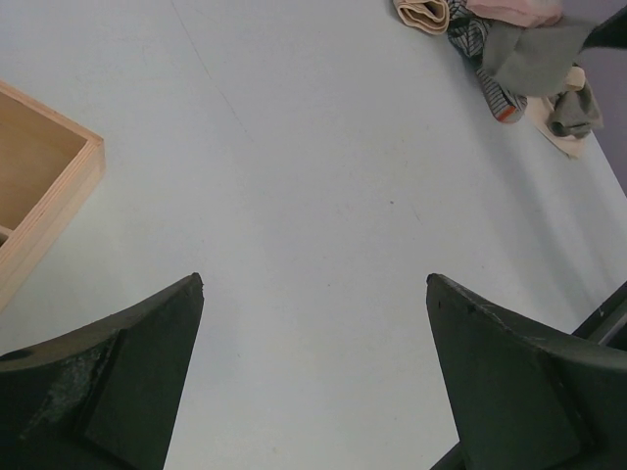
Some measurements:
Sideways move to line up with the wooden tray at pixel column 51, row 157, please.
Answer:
left: 187 millimeters
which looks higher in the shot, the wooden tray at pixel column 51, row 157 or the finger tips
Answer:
the wooden tray at pixel column 51, row 157
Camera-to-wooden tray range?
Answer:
271 millimeters
